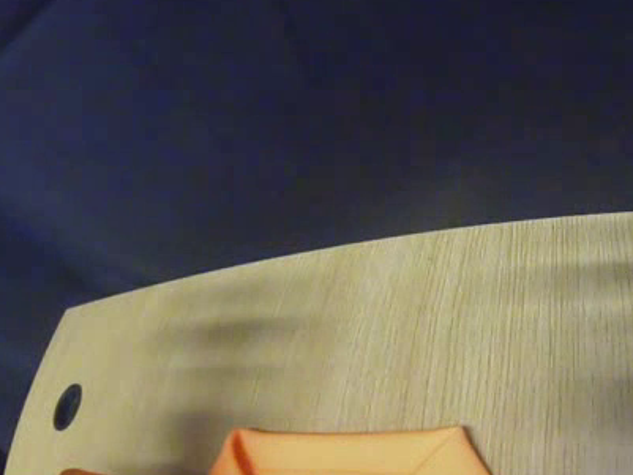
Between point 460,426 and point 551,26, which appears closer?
point 551,26

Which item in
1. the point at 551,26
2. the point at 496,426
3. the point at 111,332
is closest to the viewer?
the point at 551,26

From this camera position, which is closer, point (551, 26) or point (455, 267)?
point (551, 26)

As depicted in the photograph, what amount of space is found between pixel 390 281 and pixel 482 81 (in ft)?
0.52

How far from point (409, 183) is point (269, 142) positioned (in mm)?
90

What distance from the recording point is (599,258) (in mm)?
256

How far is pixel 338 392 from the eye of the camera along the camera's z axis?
0.914 ft

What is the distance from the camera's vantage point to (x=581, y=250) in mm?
266

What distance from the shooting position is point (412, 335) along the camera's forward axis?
28.2cm

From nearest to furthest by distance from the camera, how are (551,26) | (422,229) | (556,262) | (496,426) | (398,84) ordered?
(551,26) → (496,426) → (398,84) → (556,262) → (422,229)

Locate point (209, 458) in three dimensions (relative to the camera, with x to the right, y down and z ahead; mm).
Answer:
(-80, 148, 296)

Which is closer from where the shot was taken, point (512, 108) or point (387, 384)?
point (512, 108)

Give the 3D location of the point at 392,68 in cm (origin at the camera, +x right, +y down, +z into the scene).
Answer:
(2.8, -9.2, 23.3)

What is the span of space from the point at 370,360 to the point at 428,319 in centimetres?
4.4

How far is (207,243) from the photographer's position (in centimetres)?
41.8

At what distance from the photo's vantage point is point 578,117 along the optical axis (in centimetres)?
22.1

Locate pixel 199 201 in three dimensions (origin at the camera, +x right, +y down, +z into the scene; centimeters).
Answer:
(-8.8, -3.4, 37.0)

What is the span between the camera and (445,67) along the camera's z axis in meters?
0.22

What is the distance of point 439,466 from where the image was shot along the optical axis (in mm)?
199

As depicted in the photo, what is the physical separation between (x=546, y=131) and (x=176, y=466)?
0.32m

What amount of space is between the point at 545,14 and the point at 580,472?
226 millimetres

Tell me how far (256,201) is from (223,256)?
0.09 meters

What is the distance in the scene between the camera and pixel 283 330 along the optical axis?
0.34m
